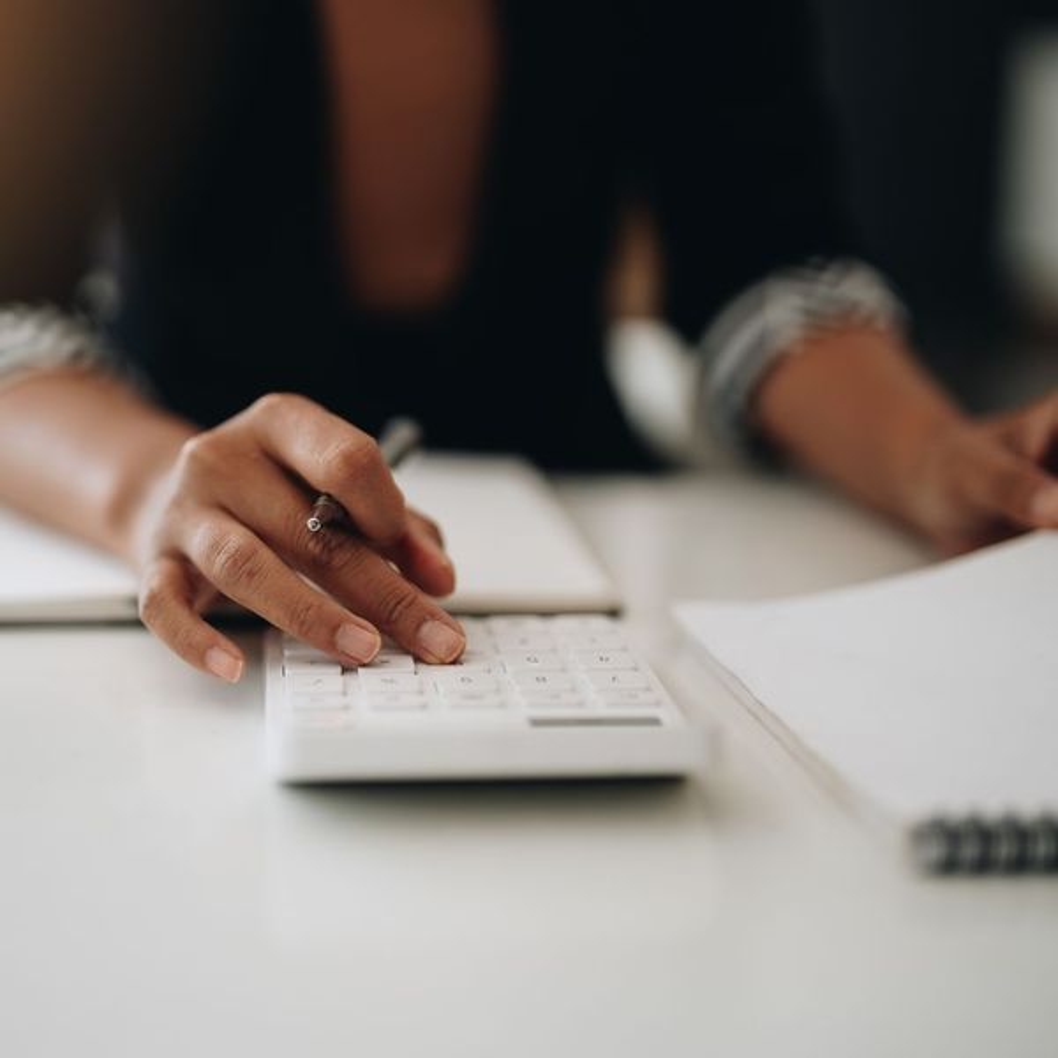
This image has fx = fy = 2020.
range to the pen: 62 centimetres.
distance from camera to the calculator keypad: 53 centimetres.
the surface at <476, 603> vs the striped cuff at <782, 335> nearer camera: The surface at <476, 603>.
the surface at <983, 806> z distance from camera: 47 centimetres.
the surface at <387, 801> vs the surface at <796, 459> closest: The surface at <387, 801>.
